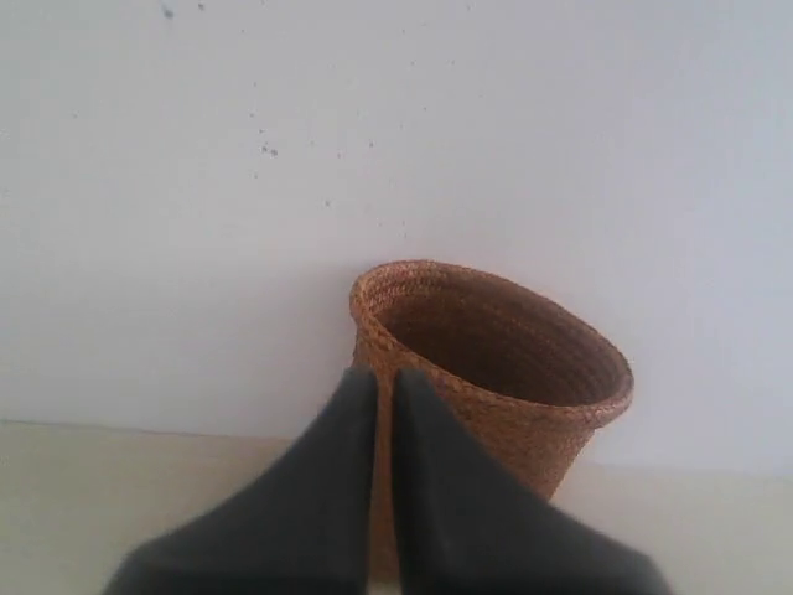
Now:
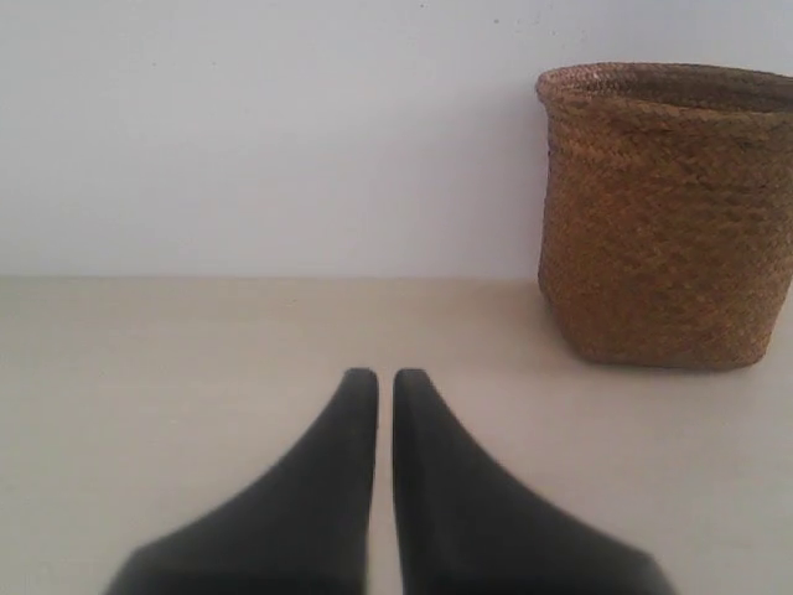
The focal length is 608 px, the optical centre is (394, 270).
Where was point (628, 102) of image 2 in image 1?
[421, 363]
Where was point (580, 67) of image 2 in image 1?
[398, 264]
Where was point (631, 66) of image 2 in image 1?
[443, 268]
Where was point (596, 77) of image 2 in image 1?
[411, 274]
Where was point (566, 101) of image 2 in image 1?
[371, 336]
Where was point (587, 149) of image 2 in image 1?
[384, 382]
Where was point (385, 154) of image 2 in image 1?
[195, 309]
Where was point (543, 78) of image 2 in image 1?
[357, 292]
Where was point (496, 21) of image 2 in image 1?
[326, 208]
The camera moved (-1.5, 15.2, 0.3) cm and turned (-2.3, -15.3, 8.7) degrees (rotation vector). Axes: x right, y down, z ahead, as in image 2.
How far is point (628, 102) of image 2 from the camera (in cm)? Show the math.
In image 1: (421, 363)
Lens distortion: small
Corrected for the turn = (421, 363) rotated by (2.3, 15.3, -8.7) degrees = (601, 324)
Parallax in y = 324 − 102 = 222 px
Pixels from centre = 324 − 270 = 54 px
Depth = (focal length × move down − pixels from centre × move ahead) / parallax = (608 × 15.2 − 54 × 0.3) / 222 = (9241.6 − 16.2) / 222 = 9225.4 / 222 = 41.6 cm
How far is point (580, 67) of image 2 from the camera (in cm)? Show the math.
In image 1: (398, 264)
Lens distortion: small
Corrected for the turn = (398, 264) rotated by (2.3, 15.3, -8.7) degrees = (561, 226)
Parallax in y = 226 − 67 = 159 px
Pixels from centre = 226 − 270 = -44 px
Depth = (focal length × move down − pixels from centre × move ahead) / parallax = (608 × 15.2 − (-44) × 0.3) / 159 = (9241.6 − (-13.2)) / 159 = 9254.8 / 159 = 58.2 cm
